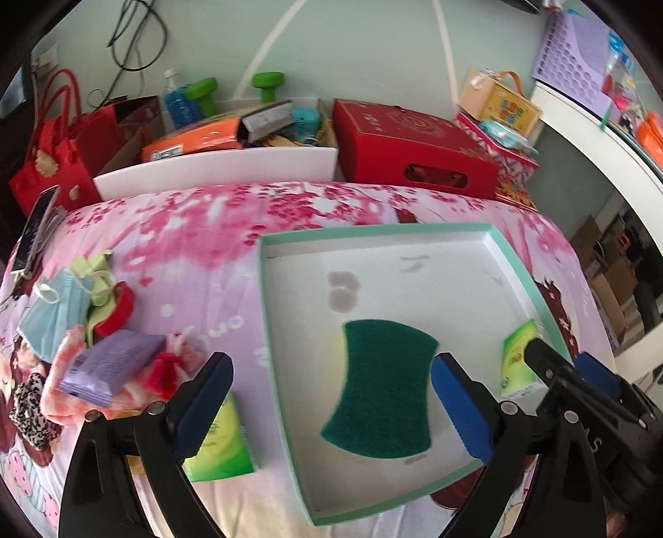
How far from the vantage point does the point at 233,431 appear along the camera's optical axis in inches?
5.31

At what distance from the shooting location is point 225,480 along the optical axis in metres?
0.129

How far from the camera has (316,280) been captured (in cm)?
23.4

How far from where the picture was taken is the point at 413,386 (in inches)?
6.19

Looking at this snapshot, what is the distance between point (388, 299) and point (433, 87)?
2.025 ft

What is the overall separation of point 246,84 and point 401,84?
37.4 centimetres

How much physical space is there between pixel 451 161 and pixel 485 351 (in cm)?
36.1

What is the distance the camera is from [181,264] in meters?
0.226

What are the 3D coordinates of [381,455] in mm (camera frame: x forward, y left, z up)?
(130, -32, -106)

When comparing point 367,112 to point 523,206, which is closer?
point 367,112

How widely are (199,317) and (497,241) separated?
1.156 feet

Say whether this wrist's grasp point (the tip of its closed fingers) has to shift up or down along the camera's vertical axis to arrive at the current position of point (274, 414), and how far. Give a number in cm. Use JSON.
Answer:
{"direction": "down", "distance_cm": 6.0}

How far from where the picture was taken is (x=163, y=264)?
22.2 cm

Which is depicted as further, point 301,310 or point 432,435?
point 301,310

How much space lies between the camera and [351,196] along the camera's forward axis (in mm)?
313

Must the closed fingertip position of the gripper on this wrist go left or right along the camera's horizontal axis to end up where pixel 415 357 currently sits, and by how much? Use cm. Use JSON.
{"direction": "right", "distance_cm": 6.1}

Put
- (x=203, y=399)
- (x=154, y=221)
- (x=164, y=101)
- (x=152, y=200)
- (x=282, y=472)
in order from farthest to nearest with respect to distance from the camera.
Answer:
(x=164, y=101) > (x=152, y=200) > (x=154, y=221) > (x=282, y=472) > (x=203, y=399)

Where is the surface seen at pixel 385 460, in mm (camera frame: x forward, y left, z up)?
(151, -40, -128)

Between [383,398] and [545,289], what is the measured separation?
0.996ft

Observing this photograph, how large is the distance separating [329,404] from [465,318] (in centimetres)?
15.5

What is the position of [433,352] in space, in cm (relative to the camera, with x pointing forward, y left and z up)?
(17.4, -7.7, -5.0)

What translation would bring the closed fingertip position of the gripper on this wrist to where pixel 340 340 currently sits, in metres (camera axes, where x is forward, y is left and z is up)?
(0.072, -0.009, -0.011)

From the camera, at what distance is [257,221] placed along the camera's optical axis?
0.886ft

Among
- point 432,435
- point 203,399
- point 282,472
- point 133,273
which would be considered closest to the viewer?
point 203,399

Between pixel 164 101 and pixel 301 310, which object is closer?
pixel 301 310

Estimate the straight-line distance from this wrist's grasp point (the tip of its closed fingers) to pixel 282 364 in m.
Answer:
0.071

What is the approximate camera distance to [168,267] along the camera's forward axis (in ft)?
0.727
